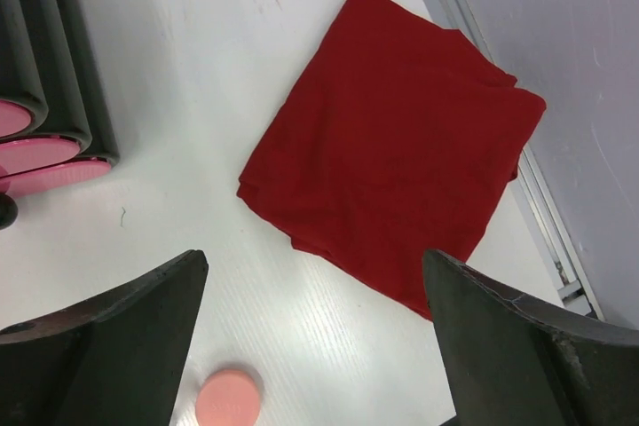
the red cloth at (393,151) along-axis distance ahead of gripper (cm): 19.0
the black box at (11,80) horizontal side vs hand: left
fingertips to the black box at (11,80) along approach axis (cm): 8.2
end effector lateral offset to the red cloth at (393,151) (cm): right by 7.5
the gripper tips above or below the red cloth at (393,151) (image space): below
